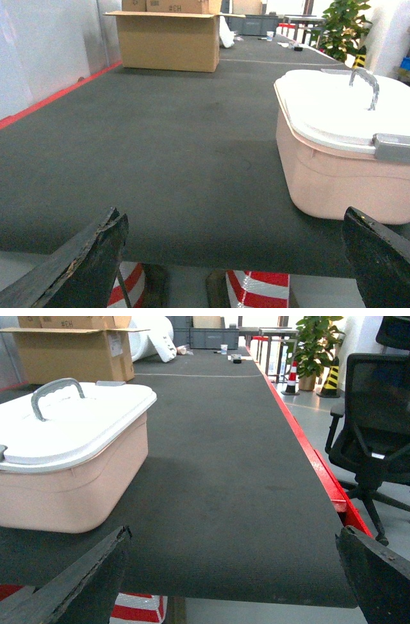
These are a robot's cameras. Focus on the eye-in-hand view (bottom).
1. Compute the distance along the gripper's forward axis from the finger tips to the box at x=71, y=477. Answer in centimeters. Number only.
19.9
2. Which way is the box at x=71, y=477 from the gripper, left or right?
left
